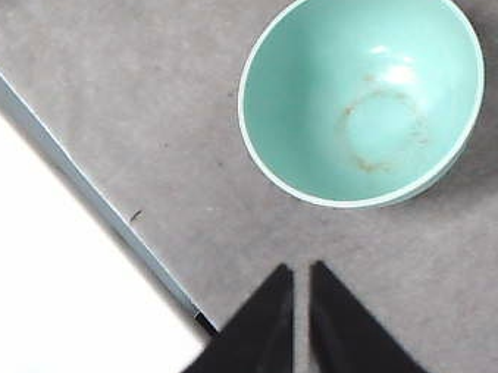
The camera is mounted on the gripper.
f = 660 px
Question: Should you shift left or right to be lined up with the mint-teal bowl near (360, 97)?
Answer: right

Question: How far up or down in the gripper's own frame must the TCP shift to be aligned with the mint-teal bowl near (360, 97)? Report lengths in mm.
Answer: down: 47

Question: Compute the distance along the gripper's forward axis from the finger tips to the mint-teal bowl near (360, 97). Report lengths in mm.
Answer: 248

